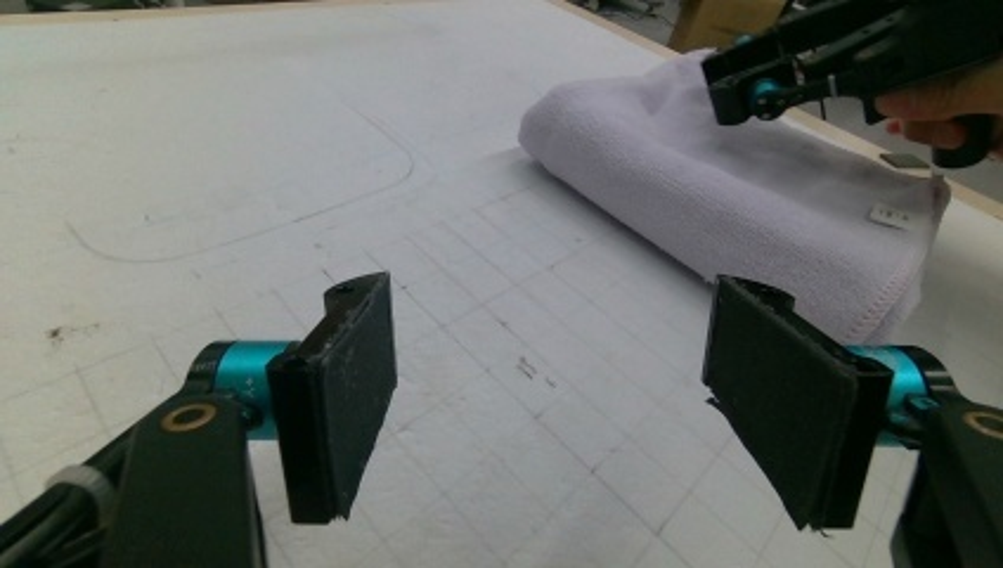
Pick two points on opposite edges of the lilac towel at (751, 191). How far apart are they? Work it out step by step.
Real size ≈ 17.6 cm
Endpoints: (560, 87), (919, 283)
Size in pixels = sqrt((919 - 560)^2 + (283 - 87)^2) = 409 px
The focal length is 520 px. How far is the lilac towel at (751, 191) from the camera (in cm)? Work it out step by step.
Distance = focal length * real size / size in pixels = 520 * 17.6 / 409 = 22.4 cm
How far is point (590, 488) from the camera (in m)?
0.153
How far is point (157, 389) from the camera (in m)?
0.148
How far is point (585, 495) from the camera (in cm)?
15.1
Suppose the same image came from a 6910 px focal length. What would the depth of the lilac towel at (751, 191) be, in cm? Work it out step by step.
Distance = focal length * real size / size in pixels = 6910 * 17.6 / 409 = 297.3 cm
